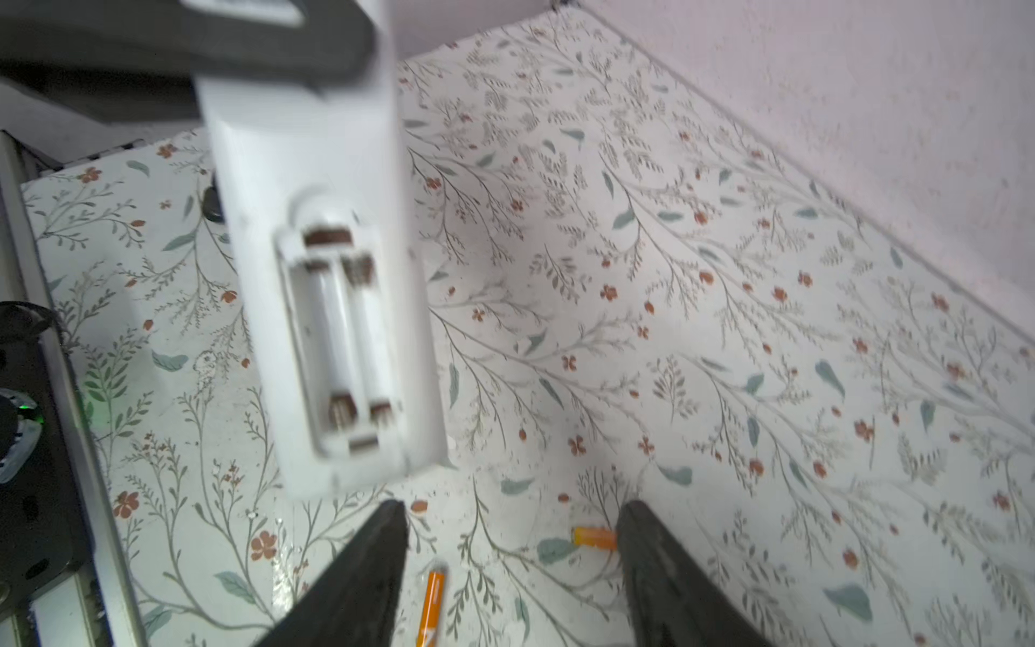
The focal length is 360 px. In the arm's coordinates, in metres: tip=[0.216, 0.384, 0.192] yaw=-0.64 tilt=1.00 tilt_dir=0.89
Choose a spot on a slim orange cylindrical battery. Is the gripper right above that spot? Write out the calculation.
Slim orange cylindrical battery: pixel (436, 578)
Where the gripper would land: (494, 534)
Error right in the image ≈ -0.035 m
Error up in the image ≈ -0.021 m
Image right, in the arm's axes = (cos(yaw), sin(yaw)) = (cos(-0.64), sin(-0.64)) = (0.802, -0.597)
Image up, in the arm's axes = (-sin(yaw), cos(yaw)) = (0.597, 0.802)
Move = error right · image right + error up · image up = -0.035 · (0.802, -0.597) + (-0.021) · (0.597, 0.802) = (-0.041, 0.004) m
Target = tip + move = (0.216, 0.384) + (-0.041, 0.004) = (0.175, 0.388) m
Distance to move = √((-0.041)² + 0.004²) = 0.041 m
Lined up (within 0.02 m)? 0.041 ≥ 0.02, so no
